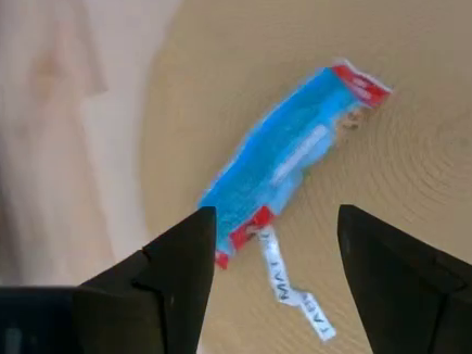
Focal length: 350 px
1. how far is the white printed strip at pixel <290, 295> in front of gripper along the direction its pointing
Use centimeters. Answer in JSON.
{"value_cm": 6.9}
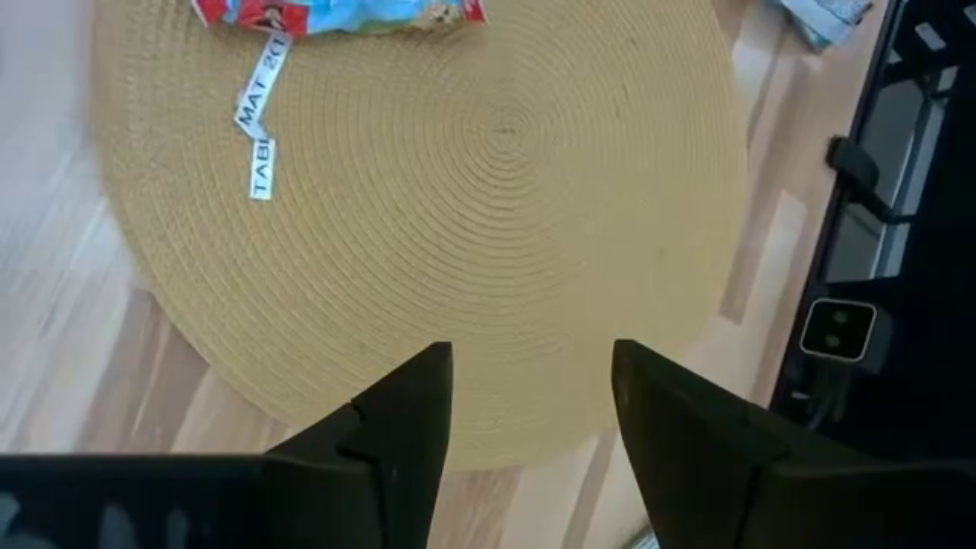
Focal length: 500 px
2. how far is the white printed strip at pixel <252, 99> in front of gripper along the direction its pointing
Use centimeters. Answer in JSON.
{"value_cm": 14.1}
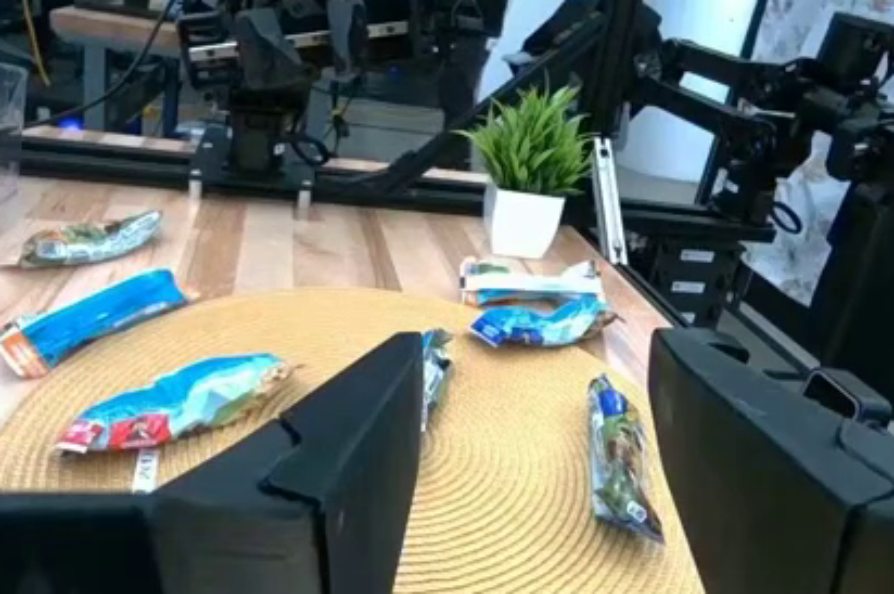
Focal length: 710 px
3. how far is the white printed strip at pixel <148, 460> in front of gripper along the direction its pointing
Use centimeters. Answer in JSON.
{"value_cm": 18.2}
